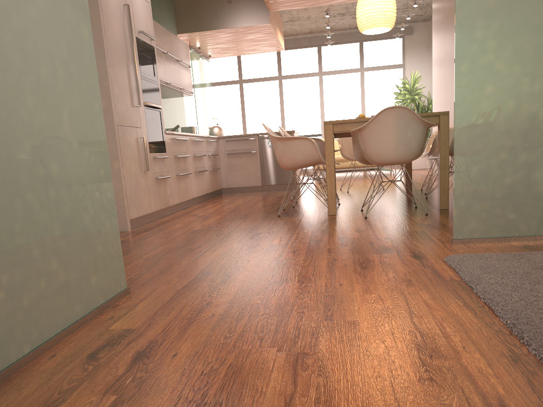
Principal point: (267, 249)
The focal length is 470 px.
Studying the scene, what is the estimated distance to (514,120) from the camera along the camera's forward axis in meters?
2.47

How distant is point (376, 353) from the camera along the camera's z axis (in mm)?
1317

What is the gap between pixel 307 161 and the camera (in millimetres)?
4225

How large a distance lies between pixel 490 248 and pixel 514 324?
1.18m

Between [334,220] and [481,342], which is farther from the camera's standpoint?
[334,220]

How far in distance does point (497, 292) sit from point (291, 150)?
9.07ft

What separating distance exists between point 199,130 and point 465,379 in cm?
839

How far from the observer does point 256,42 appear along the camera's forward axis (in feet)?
28.6

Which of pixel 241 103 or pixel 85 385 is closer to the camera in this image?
pixel 85 385

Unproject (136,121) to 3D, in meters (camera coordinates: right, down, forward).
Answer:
(-1.22, -1.18, 4.33)

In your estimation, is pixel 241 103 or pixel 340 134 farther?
pixel 241 103

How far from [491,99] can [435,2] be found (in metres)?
5.90

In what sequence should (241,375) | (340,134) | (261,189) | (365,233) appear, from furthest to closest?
(261,189) → (340,134) → (365,233) → (241,375)

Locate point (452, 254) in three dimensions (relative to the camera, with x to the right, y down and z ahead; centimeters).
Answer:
(95, 3, 241)

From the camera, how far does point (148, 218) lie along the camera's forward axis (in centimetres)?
456

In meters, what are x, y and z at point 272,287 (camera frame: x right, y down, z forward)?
(0.02, 0.17, 2.05)

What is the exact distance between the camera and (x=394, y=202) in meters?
4.77

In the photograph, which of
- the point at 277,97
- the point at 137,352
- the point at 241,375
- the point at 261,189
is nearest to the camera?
the point at 241,375

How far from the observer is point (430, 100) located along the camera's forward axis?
9.89 m

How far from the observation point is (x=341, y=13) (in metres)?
9.99

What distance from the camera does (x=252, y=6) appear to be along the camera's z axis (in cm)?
749

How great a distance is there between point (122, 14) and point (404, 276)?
3.56 meters

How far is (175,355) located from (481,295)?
1109mm
